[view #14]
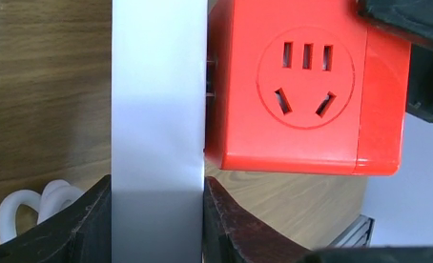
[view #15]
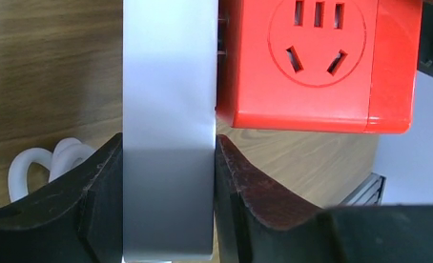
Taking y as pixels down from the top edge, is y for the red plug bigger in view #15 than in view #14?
no

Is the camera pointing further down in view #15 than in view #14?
yes

